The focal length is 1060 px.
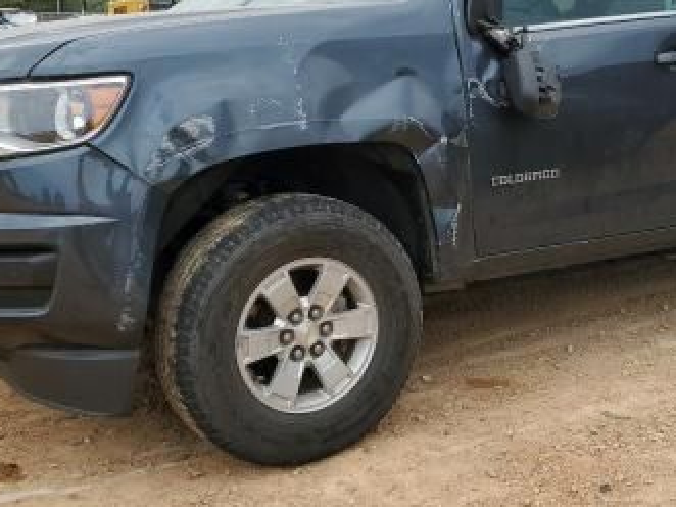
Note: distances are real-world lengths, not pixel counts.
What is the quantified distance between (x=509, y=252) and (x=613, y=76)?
0.76m

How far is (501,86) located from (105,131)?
1.33 metres

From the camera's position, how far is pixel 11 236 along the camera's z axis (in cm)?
308

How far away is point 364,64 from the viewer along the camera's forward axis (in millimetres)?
3382

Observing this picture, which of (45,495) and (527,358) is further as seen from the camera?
(527,358)

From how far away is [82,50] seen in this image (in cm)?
312

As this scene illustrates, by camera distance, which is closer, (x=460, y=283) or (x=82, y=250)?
(x=82, y=250)

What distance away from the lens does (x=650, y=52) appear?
3.88 meters

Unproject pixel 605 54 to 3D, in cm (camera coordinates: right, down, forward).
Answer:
(98, -73, 379)

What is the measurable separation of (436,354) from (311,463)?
111 centimetres

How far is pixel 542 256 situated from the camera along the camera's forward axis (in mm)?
3831

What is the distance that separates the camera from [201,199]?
3.38 m

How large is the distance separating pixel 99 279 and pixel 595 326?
2.35 m

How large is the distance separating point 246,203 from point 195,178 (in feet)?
0.59

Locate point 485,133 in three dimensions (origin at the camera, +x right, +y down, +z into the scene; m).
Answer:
(0.50, -0.41, 3.57)

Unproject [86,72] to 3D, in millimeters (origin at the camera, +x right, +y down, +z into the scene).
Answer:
(-701, -509, 3077)

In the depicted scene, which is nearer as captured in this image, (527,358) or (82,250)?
(82,250)

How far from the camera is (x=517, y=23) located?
375cm

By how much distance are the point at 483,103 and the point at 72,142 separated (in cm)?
134

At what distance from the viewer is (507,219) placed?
370 centimetres

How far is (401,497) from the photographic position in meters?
3.14
